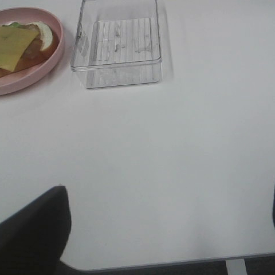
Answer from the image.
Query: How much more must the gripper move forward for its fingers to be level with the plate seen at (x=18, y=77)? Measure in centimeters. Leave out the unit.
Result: 37.0
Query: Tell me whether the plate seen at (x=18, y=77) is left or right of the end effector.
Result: left
